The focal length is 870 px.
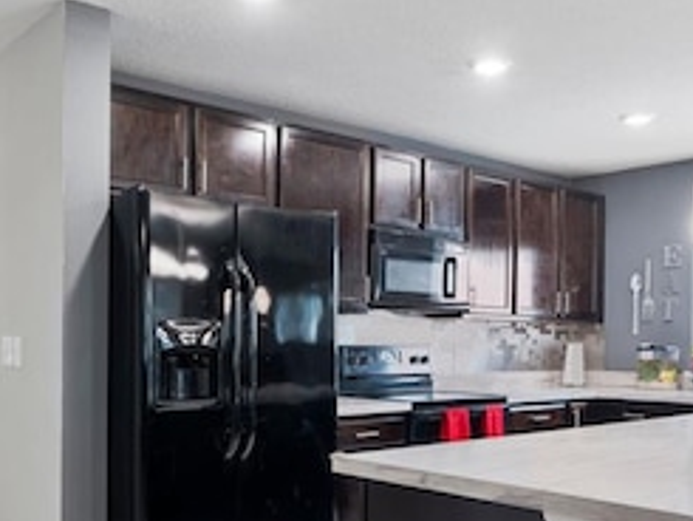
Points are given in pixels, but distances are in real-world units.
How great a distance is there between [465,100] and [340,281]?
3.67 ft

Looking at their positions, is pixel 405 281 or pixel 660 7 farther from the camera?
pixel 405 281

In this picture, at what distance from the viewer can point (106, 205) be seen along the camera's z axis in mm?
3325

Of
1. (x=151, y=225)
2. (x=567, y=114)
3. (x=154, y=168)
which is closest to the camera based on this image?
(x=151, y=225)

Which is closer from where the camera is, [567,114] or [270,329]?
[270,329]

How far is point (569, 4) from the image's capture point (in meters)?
3.15

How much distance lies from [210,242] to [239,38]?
0.85 m

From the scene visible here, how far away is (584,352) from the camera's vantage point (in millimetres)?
6093

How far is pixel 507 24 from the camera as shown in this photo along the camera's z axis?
3.36m

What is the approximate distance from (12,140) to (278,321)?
1322mm

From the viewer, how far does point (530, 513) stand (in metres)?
1.74

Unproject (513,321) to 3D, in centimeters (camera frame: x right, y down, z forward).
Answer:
(113, 42, 576)

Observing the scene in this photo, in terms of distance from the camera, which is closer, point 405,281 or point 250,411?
point 250,411

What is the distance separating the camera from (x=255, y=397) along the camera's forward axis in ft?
10.9

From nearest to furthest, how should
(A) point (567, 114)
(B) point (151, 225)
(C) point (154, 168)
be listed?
(B) point (151, 225) → (C) point (154, 168) → (A) point (567, 114)

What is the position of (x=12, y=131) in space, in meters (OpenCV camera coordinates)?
(-1.35, -0.51, 3.65)

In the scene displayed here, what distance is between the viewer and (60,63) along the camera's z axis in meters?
3.26

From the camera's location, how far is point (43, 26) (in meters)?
3.41

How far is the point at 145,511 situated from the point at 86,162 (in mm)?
1291

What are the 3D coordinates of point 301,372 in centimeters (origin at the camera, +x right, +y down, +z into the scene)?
(-18, 46, 348)

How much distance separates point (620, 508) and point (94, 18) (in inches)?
106

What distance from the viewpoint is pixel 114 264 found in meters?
3.28

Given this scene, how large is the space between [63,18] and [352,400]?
6.81ft
